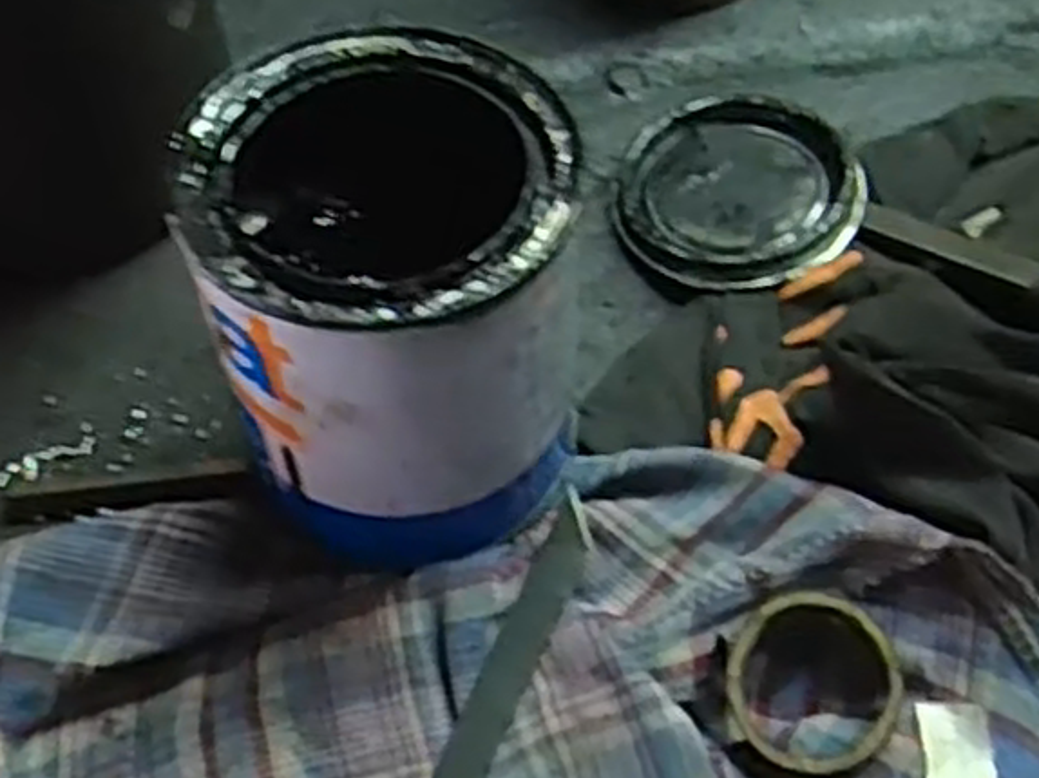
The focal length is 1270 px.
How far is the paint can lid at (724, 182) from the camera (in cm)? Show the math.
Opposite edges: (614, 193), (869, 193)
Actual span ≈ 7.7 cm
Span in pixels = 869 - 614 = 255 px
Distance = focal length × actual span / span in pixels = 1270 × 7.7 / 255 = 38.3 cm
